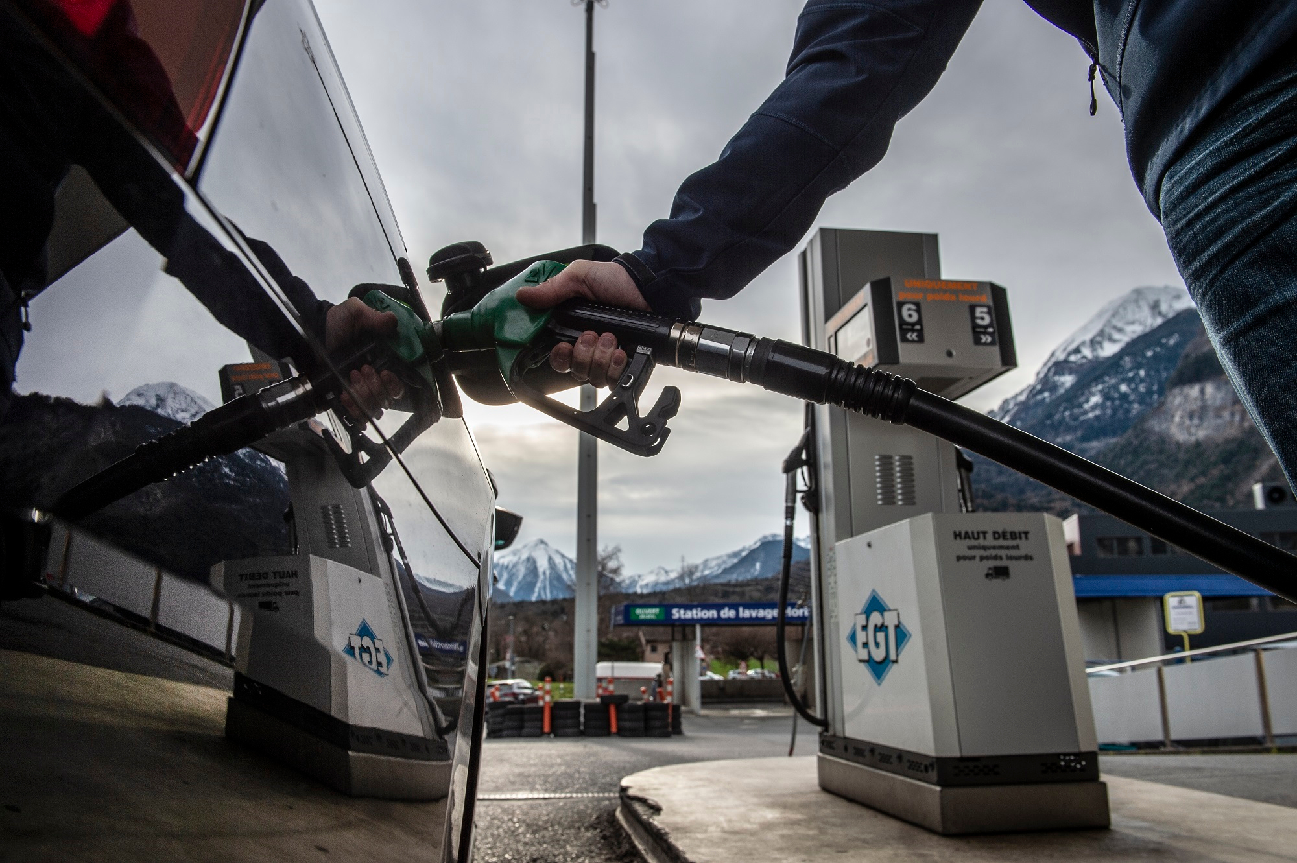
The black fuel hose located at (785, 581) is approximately 0.03 m in width.
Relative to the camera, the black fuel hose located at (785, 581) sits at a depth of 4.56 m.
